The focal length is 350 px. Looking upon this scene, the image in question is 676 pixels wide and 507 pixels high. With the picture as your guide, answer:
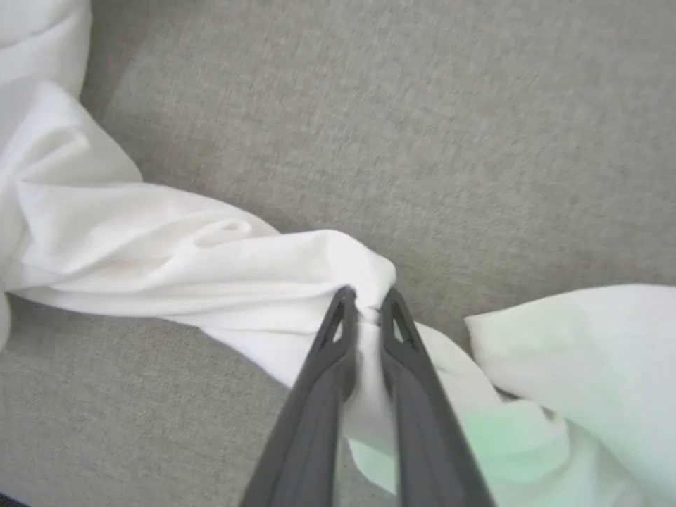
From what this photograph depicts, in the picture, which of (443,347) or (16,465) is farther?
(16,465)

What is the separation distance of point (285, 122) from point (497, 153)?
0.258 feet

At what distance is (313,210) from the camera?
0.414ft

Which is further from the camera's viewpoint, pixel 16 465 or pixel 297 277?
pixel 16 465

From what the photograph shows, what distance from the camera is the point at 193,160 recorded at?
0.130m

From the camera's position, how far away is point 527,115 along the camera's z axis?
0.124 meters

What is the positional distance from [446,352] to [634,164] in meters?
0.102

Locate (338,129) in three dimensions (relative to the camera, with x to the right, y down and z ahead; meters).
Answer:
(0.000, -0.045, 0.127)

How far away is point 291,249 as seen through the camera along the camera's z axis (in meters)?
0.107

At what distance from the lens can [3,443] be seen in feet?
0.470

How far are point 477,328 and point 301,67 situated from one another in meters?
0.115

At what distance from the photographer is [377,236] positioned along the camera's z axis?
125 mm

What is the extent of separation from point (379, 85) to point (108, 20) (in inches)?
4.20

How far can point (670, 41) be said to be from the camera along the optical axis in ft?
0.410

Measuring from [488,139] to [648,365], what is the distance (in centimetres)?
9.4

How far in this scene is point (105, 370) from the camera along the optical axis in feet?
0.446

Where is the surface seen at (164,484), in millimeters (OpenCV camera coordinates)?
(-66, 88, 136)

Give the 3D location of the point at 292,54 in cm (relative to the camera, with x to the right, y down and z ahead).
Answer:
(-1.7, -7.4, 13.0)

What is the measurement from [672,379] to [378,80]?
145 millimetres

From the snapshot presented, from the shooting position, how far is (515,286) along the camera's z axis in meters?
0.120

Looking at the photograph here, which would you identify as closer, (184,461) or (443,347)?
(443,347)
